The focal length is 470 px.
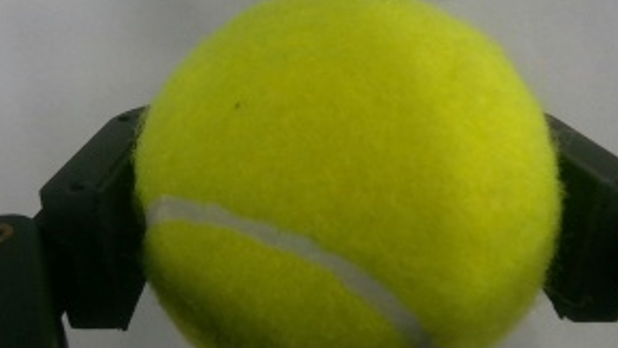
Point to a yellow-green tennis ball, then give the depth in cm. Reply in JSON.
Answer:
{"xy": [345, 197], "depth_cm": 5.8}

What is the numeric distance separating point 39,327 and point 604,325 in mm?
120

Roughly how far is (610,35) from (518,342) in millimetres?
81

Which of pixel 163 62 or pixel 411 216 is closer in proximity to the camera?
pixel 411 216

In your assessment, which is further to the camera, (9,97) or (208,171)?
(9,97)

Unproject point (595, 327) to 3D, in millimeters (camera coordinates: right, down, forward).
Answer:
(68, 37, 115)

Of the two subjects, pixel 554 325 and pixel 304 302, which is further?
pixel 554 325

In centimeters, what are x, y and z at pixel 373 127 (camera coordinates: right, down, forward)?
(0.8, -0.6, 5.8)

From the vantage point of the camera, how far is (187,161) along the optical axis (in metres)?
0.06

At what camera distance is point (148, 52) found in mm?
121

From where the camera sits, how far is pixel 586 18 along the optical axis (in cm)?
11.9

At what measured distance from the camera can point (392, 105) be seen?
59 millimetres

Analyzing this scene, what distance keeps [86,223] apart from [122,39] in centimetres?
7.0

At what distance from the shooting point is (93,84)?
121 millimetres

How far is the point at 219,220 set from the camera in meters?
0.06

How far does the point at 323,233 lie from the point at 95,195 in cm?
3.6

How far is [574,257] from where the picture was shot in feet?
0.26

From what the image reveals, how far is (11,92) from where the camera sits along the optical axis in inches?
4.84
